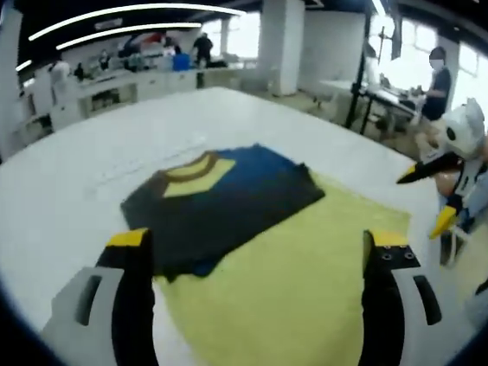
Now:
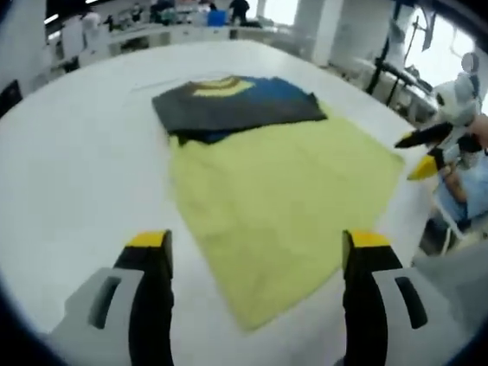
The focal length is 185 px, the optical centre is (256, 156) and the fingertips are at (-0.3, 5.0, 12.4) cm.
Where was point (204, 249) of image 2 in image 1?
out of view
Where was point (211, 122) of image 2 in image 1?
[197, 245]
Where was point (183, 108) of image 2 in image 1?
[160, 223]
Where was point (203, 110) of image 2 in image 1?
[184, 223]
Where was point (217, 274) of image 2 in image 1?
out of view
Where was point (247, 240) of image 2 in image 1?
out of view
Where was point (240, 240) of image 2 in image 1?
out of view
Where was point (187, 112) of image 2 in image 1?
[166, 229]
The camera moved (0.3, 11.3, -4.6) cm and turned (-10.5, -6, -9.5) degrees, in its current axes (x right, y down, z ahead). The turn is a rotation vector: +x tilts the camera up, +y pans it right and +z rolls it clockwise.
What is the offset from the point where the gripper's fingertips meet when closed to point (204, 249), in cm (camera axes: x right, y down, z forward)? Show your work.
In image 1: out of view, so can't triangulate
Depth ≈ 14.6 cm
Right of the camera ≈ -4.6 cm
Down from the camera ≈ 8.3 cm
Offset = (right, down, depth) - fingertips = (-4.6, 8.3, 14.6) - (-0.3, 5.0, 12.4) = (-4.3, 3.3, 2.2) cm
Between the fingers? no
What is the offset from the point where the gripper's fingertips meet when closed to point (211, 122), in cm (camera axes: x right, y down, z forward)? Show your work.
In image 1: (197, 245)
Lens distortion: too large to triangulate
Depth ≈ 27.6 cm
Right of the camera ≈ -6.9 cm
Down from the camera ≈ -5.2 cm
Offset = (right, down, depth) - fingertips = (-6.9, -5.2, 27.6) - (-0.3, 5.0, 12.4) = (-6.6, -10.2, 15.2) cm
Between the fingers? no
